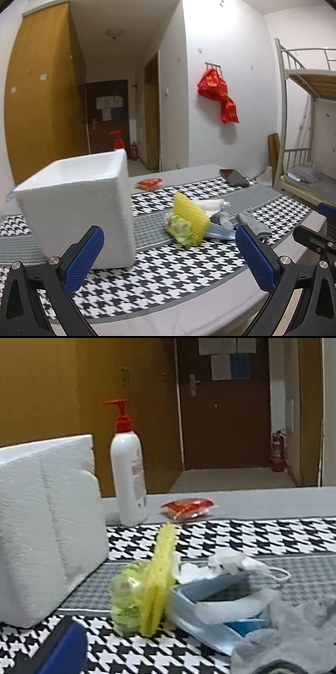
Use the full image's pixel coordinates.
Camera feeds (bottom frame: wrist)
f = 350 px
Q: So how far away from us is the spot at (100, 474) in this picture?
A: I'd estimate 72.6 in.
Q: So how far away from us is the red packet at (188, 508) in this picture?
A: I'd estimate 21.7 in.
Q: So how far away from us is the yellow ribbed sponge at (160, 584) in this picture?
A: I'd estimate 11.2 in.
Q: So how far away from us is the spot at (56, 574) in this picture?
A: I'd estimate 14.1 in.
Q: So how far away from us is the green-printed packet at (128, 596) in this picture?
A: I'd estimate 12.0 in.
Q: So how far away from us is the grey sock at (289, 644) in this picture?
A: I'd estimate 9.1 in.
